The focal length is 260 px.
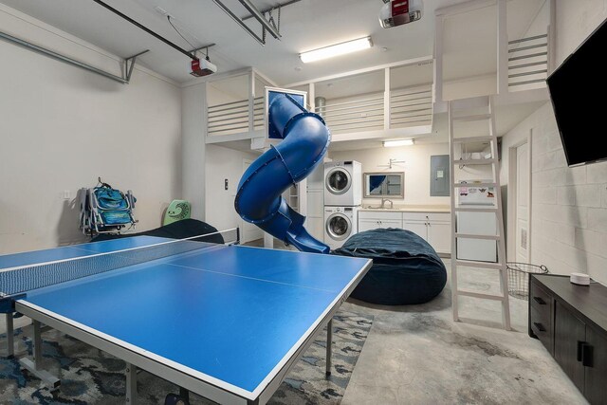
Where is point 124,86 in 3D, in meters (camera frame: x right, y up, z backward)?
(-3.24, 2.10, -4.73)

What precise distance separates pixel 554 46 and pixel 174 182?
647cm

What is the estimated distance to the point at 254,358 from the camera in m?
0.79

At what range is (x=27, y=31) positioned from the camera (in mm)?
3564

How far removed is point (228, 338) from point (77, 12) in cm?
492

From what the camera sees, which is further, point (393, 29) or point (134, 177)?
point (134, 177)

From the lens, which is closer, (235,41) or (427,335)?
(427,335)

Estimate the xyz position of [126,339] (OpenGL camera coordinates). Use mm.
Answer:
(-603, -466, -889)

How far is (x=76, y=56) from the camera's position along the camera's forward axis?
4090 mm

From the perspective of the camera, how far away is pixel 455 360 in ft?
6.63

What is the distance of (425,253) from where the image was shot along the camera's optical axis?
3125mm

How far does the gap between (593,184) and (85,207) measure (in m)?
6.13

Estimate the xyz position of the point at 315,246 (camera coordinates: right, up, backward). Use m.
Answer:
(0.13, -0.47, -2.80)

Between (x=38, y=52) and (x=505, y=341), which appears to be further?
(x=38, y=52)

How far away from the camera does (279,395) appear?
1647 millimetres

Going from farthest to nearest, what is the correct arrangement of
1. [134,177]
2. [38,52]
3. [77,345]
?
[134,177], [38,52], [77,345]

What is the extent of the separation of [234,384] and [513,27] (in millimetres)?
5590

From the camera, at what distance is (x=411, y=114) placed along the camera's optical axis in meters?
5.90

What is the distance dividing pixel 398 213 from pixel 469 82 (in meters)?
3.10

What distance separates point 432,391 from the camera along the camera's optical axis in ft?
5.57

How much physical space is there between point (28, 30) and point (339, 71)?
15.7 feet

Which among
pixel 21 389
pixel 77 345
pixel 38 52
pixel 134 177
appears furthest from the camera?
pixel 134 177

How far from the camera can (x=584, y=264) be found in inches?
95.8
